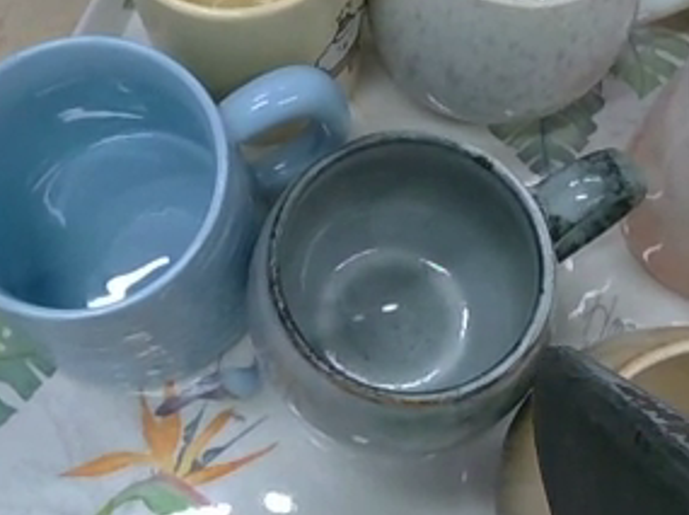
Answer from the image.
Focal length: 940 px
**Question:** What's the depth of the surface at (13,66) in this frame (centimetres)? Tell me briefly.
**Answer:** The camera sees the surface at (13,66) at a depth of 28.1 centimetres.

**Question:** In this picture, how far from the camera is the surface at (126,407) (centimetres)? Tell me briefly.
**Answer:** The depth of the surface at (126,407) is 33.8 centimetres.

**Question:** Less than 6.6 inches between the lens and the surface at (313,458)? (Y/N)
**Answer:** N

